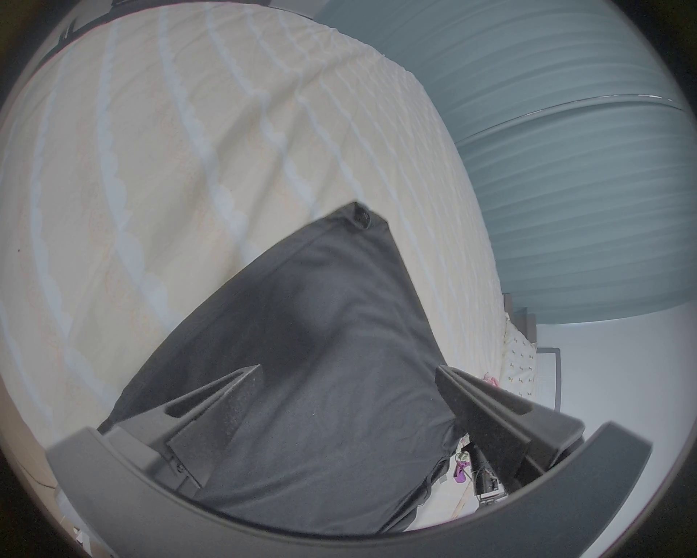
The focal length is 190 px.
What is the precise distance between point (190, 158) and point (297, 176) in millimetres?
97

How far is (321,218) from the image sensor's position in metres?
0.18

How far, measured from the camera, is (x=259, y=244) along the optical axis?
0.14 metres

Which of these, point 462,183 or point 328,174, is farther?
point 462,183

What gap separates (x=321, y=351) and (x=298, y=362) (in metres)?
0.02

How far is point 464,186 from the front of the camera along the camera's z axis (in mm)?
675

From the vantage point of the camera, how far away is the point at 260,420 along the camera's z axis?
0.12 meters

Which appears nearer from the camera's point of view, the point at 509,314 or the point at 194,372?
the point at 194,372

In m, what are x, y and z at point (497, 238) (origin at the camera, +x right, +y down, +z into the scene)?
(1.123, -0.305, 1.169)

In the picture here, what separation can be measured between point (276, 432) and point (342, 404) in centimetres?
7.0

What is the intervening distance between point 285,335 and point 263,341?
1.9 cm

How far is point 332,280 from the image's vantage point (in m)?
0.17

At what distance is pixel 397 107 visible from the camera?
1.200ft

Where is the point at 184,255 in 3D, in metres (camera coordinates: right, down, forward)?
(-0.112, -0.016, 0.103)

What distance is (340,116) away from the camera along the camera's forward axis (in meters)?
0.22

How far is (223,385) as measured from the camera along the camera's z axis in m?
0.07

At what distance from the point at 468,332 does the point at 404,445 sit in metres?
0.36

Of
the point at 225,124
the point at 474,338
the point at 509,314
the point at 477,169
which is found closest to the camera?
the point at 225,124

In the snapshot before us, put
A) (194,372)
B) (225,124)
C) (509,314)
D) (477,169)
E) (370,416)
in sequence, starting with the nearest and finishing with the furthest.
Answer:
(194,372), (225,124), (370,416), (477,169), (509,314)

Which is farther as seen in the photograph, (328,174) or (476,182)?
(476,182)

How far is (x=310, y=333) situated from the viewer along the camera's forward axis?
0.16 meters

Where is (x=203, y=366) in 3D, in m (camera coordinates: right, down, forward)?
(-0.096, 0.058, 0.100)

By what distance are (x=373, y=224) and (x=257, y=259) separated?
137 mm
